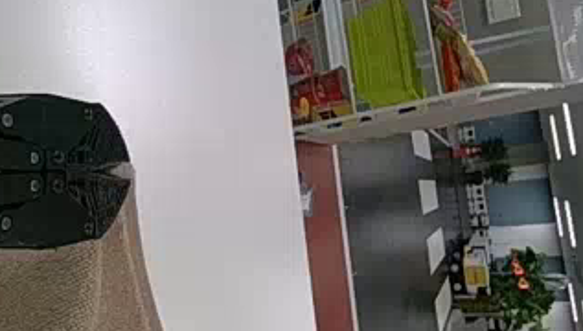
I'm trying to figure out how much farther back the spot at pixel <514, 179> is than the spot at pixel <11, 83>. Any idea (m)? I'd say 11.78 m.
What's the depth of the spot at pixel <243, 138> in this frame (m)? Somewhere near 0.42 m.
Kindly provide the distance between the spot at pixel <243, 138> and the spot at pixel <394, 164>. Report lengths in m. 4.76 m or so.
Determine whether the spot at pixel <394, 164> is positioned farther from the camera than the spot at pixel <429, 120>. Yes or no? yes
